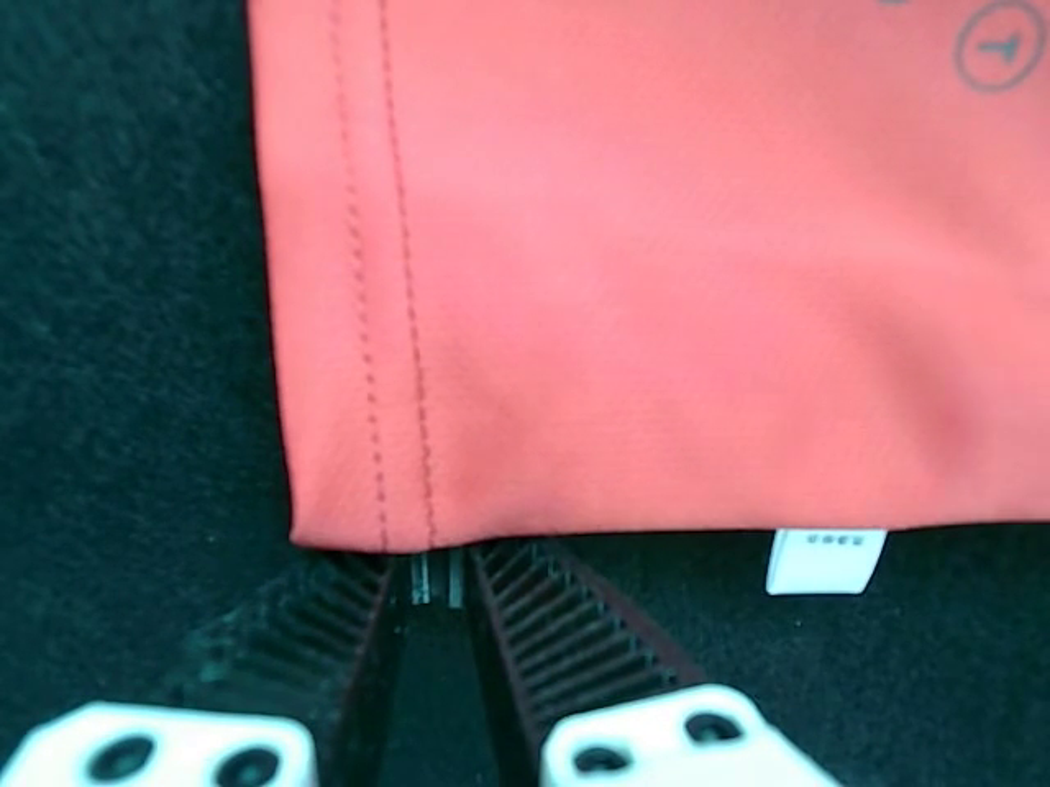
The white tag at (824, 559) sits five inches from the camera.
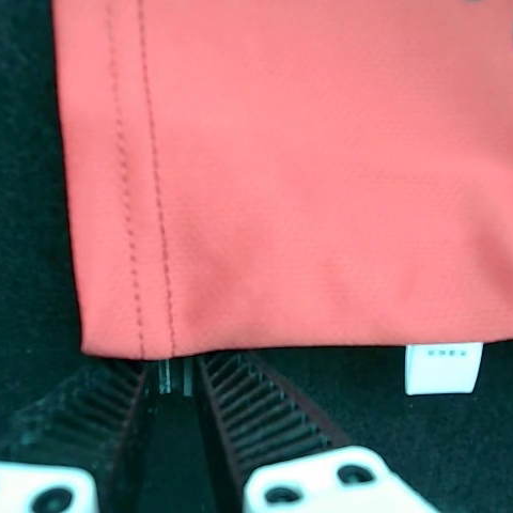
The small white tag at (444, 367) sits five inches from the camera.
